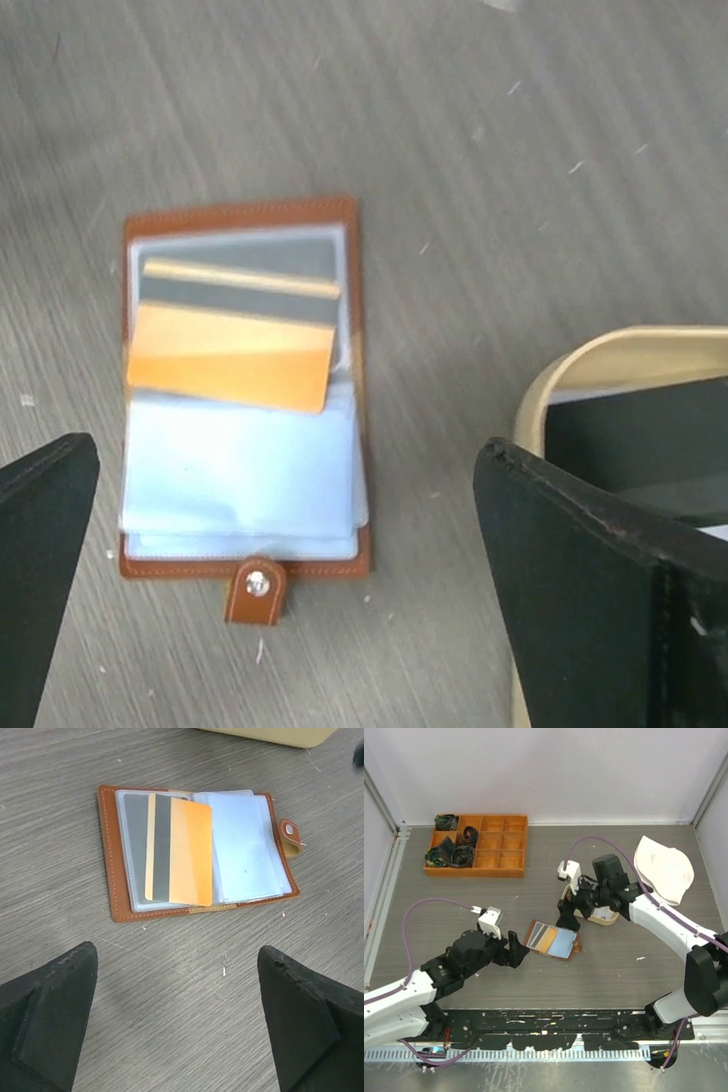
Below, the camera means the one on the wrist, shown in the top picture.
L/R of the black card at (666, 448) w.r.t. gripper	right
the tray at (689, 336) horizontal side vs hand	right
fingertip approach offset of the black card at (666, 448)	2.0 in
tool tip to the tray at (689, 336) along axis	2.7 in
